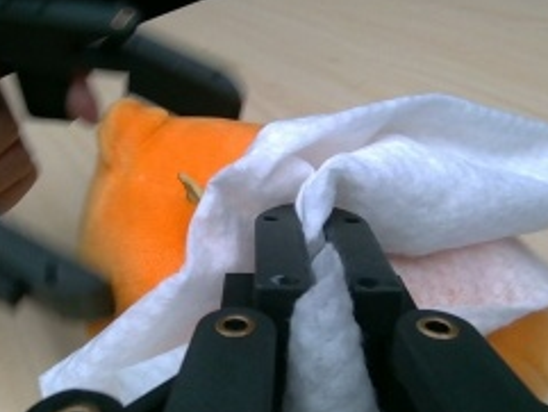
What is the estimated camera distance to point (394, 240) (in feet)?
0.360

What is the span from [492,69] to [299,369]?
0.354 metres

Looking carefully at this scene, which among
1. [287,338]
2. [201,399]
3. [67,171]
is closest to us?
[201,399]

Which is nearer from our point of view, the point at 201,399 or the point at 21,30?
the point at 201,399

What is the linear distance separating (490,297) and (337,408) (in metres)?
0.065

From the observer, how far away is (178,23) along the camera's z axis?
1.670 feet

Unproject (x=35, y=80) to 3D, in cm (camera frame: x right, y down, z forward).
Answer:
(-7.8, -4.1, 15.8)

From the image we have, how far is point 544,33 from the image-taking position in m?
0.397

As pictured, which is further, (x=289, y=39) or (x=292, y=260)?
(x=289, y=39)

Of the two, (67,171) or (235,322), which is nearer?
(235,322)

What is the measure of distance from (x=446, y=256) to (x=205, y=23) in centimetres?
44.3

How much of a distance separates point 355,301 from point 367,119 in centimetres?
4.7

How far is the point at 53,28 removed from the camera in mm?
149

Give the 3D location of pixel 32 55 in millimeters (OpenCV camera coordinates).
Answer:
(-75, -47, 151)

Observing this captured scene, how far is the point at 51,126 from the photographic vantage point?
0.379 metres

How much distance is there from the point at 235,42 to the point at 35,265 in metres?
0.387

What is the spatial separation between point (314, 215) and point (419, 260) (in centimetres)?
3.4

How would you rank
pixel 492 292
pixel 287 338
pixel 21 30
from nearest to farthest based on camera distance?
pixel 287 338, pixel 492 292, pixel 21 30

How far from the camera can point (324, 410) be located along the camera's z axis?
0.067 m

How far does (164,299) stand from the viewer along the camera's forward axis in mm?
97

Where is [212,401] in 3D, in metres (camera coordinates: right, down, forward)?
(-0.007, 0.021, 0.053)

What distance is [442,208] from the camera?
104mm

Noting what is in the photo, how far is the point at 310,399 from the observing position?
2.66 inches
